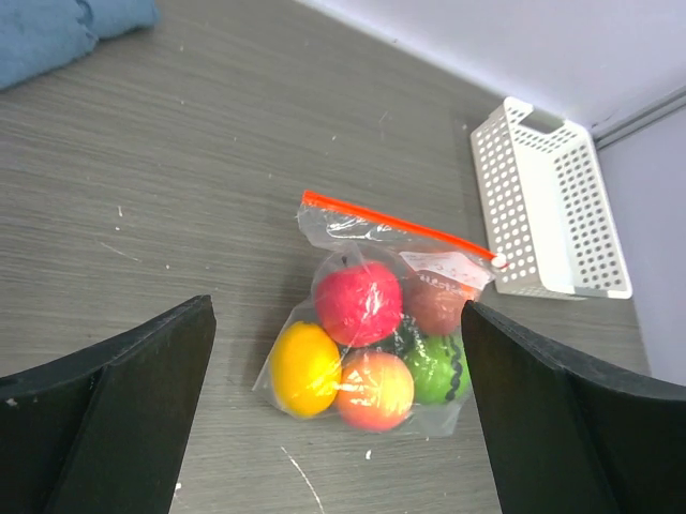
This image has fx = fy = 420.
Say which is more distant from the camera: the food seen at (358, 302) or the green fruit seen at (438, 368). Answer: the green fruit
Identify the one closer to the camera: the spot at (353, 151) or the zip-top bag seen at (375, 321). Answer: the zip-top bag seen at (375, 321)
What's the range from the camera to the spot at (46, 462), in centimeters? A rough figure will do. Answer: about 6 cm
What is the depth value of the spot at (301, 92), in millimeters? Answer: about 538 mm
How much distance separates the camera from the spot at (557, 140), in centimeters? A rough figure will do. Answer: about 71 cm
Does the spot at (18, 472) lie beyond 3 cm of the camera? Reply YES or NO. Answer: YES
